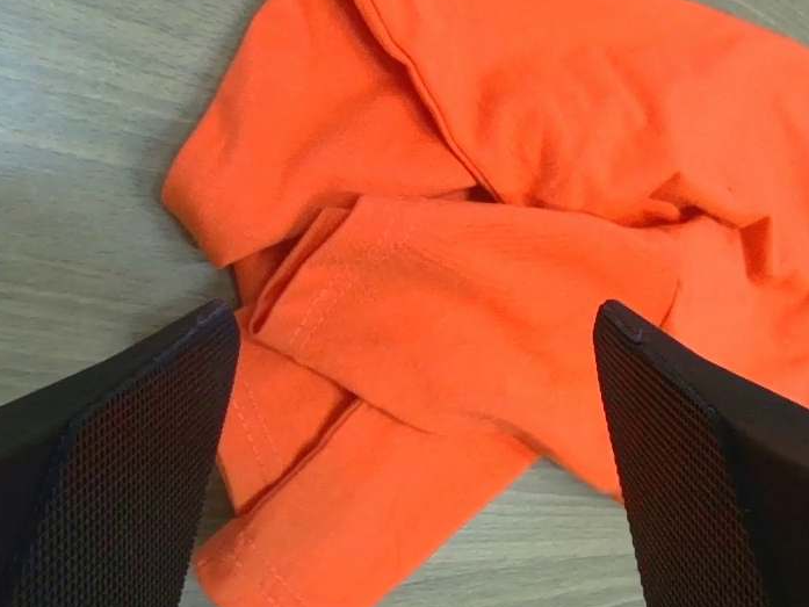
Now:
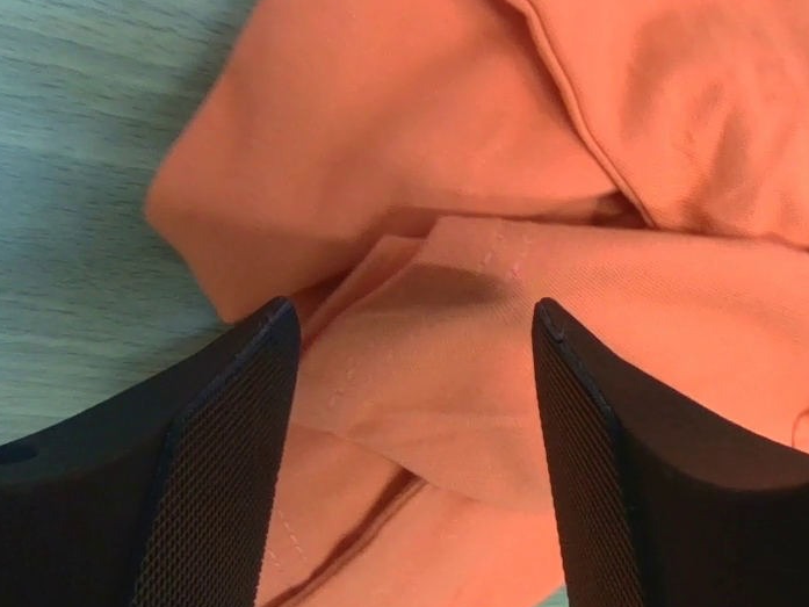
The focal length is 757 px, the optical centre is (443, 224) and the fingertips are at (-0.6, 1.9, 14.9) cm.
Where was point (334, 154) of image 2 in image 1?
[288, 155]
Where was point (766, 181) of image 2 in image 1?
[574, 171]
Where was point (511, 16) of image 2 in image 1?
[396, 71]
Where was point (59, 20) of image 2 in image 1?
[101, 69]
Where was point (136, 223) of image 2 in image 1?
[148, 211]
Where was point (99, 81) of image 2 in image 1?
[125, 111]
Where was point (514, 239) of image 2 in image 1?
[411, 210]
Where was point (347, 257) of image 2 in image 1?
[300, 224]
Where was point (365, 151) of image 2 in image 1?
[307, 155]
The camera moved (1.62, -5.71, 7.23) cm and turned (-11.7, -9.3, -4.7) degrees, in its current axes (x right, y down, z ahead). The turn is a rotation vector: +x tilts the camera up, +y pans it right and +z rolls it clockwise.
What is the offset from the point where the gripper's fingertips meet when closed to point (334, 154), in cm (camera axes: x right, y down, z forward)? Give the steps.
Match in image 1: (288, 155)
Lens distortion: small
With the camera's turn undone = (288, 155) rotated by (11.7, 9.3, 4.7) degrees = (422, -11)
Shift in y = -11 - 154 = -165 px
Pixels from centre = -11 - 224 = -235 px
Depth = (focal length * move down - pixels from centre * move ahead) / shift = (757 * (-5.71) - (-235) * 7.23) / (-165) = (-4322.47 - (-1699.05)) / (-165) = -2623.42 / (-165) = 15.9 cm
Right of the camera = (x - centre x) * depth / focal length = (334 - 443) * 15.9 / 757 = -2.3 cm
Down from the camera = (y - centre y) * depth / focal length = (154 - 224) * 15.9 / 757 = -1.5 cm
From the fingertips = (right, down, depth) - fingertips = (-2.3, -1.5, 15.9) - (-0.6, 1.9, 14.9) = (-1.7, -3.4, 1.0) cm
Between the fingers? no
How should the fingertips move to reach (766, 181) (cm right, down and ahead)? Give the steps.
Match in image 1: (574, 171)
Lens distortion: small
With the camera's turn undone = (574, 171) rotated by (11.7, 9.3, 4.7) degrees = (724, 22)
Shift in y = 22 - 181 = -159 px
Pixels from centre = 22 - 224 = -202 px
Depth = (focal length * move down - pixels from centre * move ahead) / shift = (757 * (-5.71) - (-202) * 7.23) / (-159) = (-4322.47 - (-1460.46)) / (-159) = -2862.01 / (-159) = 18.0 cm
Right of the camera = (x - centre x) * depth / focal length = (766 - 443) * 18.0 / 757 = 7.7 cm
Down from the camera = (y - centre y) * depth / focal length = (181 - 224) * 18.0 / 757 = -1.0 cm
From the fingertips = (right, down, depth) - fingertips = (7.7, -1.0, 18.0) - (-0.6, 1.9, 14.9) = (8.3, -2.9, 3.1) cm
Between the fingers? no
